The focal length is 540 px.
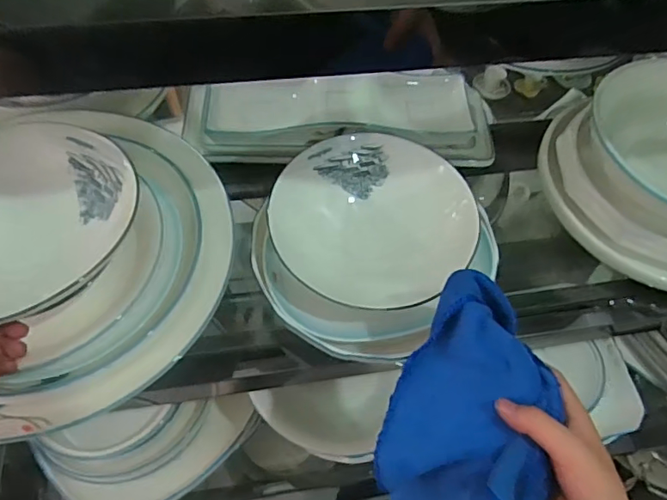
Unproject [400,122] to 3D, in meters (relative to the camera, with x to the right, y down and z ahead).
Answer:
(0.092, -0.176, 0.745)

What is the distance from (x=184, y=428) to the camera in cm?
77.4

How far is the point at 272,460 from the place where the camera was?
113.1cm

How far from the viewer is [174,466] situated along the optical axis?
78.4 centimetres

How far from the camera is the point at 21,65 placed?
0.594 meters

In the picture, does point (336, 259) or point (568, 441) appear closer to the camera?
point (568, 441)

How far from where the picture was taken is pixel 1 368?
0.438m

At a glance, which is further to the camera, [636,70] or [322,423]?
[322,423]

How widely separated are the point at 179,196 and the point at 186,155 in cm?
6.5

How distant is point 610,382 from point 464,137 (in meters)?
0.471

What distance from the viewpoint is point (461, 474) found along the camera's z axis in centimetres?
41.3

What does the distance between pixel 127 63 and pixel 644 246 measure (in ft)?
2.182

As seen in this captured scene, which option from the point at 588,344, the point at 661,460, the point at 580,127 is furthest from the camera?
the point at 661,460

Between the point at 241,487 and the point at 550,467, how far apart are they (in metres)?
1.013

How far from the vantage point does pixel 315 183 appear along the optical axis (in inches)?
24.78

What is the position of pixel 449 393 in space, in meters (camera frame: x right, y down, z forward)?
(0.095, 0.117, 0.431)

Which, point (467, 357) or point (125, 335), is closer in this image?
point (467, 357)

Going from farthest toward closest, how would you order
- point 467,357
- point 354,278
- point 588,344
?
point 588,344
point 354,278
point 467,357

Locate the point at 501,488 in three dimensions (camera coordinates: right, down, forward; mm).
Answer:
(116, 165, 364)

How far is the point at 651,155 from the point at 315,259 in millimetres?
489

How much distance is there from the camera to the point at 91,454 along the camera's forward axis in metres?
0.717

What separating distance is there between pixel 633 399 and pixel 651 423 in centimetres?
38.6

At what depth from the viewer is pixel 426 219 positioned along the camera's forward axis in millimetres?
602
